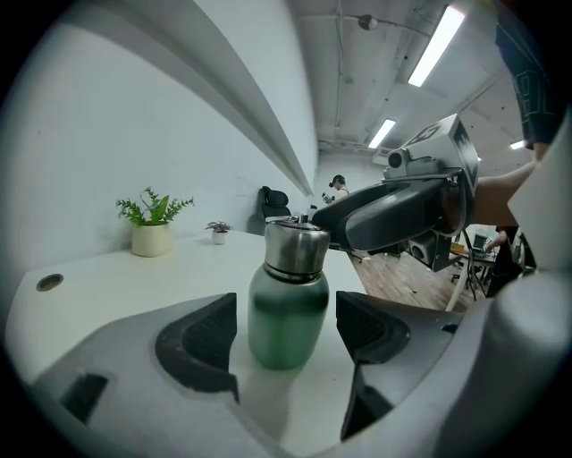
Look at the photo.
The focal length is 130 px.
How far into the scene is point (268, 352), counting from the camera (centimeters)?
9.3 centimeters
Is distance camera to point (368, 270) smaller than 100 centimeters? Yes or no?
no
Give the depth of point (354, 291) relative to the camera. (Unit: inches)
9.9 inches
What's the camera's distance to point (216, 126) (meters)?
0.497 meters
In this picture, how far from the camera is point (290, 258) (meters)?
0.089 meters
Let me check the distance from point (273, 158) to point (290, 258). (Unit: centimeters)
128.2 centimeters
